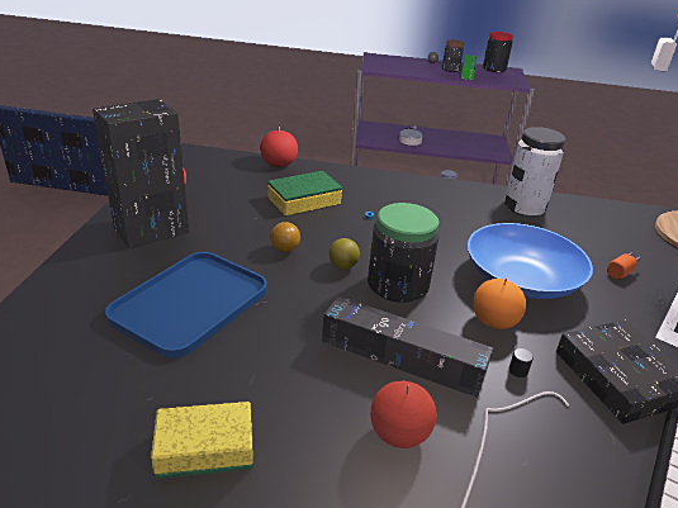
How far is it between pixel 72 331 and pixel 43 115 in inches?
89.66

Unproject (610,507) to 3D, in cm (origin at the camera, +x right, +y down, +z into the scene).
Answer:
(24.6, 23.0, 52.0)

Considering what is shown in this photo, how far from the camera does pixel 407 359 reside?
25.04 inches

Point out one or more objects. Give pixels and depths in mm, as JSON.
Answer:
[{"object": "bowl", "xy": [530, 259], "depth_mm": 851}, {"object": "plug", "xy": [622, 266], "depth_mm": 814}, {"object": "tray", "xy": [185, 303], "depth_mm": 719}, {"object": "box", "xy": [407, 345], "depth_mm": 626}]

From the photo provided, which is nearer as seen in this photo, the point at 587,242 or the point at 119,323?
the point at 119,323

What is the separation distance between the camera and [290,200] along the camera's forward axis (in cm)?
91.0

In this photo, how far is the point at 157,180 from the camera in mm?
790

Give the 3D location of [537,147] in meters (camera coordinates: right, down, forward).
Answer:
(0.312, -0.167, 0.904)

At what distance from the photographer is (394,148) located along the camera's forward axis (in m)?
2.10

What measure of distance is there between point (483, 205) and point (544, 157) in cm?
13.3

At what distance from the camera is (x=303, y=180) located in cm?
95.7

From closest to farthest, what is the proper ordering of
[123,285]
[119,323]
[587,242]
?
[119,323], [123,285], [587,242]

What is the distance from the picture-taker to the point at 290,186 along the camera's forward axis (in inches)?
36.80

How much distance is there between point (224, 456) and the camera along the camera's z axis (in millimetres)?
514

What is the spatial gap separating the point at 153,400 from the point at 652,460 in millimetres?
501

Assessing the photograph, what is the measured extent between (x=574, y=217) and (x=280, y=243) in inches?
20.24

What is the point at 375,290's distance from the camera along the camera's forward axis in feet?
2.48
